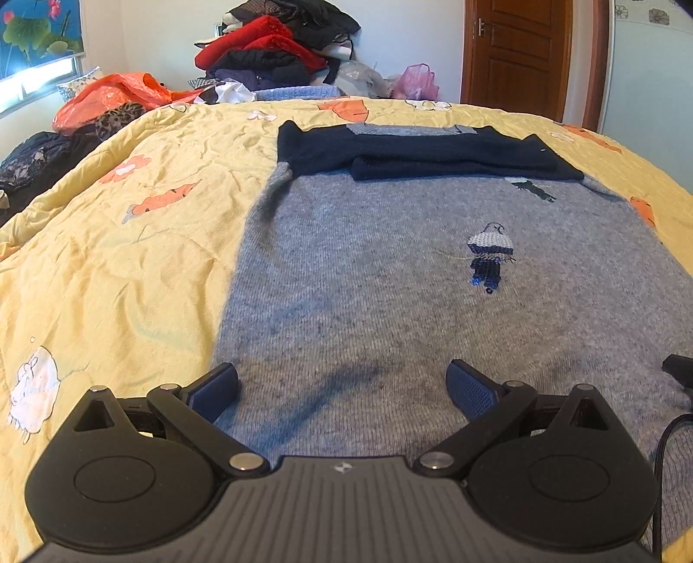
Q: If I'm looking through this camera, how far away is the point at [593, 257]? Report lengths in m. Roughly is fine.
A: 0.20
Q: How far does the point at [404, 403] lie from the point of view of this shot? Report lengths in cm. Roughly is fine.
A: 13
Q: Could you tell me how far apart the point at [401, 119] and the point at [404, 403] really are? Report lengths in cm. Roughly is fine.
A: 49
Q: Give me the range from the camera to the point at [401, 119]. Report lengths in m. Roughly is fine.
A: 0.49
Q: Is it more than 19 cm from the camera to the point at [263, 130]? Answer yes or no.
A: Yes
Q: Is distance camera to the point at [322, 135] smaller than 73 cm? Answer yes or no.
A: Yes
